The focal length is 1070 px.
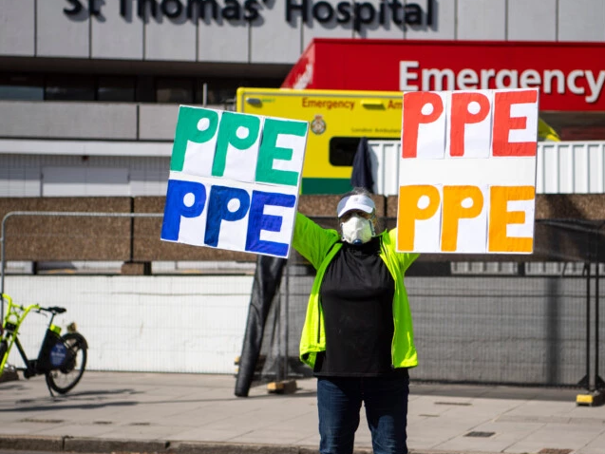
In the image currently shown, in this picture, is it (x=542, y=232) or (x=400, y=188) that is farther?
(x=542, y=232)

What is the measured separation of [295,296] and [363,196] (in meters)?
8.04

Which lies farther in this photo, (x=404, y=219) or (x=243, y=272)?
(x=243, y=272)

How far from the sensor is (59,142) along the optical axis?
32.8 m

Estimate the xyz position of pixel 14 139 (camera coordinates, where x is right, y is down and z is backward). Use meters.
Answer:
(-8.78, -2.68, -33.32)

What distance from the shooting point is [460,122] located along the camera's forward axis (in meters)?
6.61

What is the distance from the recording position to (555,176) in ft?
48.3

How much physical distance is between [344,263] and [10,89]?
1257 inches

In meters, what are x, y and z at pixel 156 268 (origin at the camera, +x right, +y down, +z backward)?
(-2.44, 0.69, -18.01)

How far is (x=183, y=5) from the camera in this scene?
33612 mm

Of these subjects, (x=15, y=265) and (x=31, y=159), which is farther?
(x=31, y=159)

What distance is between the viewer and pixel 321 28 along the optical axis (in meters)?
33.6

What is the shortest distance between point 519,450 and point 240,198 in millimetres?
4388

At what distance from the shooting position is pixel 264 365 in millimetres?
13878

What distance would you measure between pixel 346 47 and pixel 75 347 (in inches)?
227

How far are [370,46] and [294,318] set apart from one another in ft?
14.4

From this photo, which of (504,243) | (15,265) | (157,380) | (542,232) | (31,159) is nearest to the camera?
(504,243)

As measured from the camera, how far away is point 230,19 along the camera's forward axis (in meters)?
33.6

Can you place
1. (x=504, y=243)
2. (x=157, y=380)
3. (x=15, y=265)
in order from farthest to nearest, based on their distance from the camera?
(x=15, y=265)
(x=157, y=380)
(x=504, y=243)

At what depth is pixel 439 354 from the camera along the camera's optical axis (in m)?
13.3

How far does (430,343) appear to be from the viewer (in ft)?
43.8

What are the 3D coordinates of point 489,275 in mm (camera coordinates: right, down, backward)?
(2343, 612, -13242)

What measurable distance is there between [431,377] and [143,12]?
23.1 m
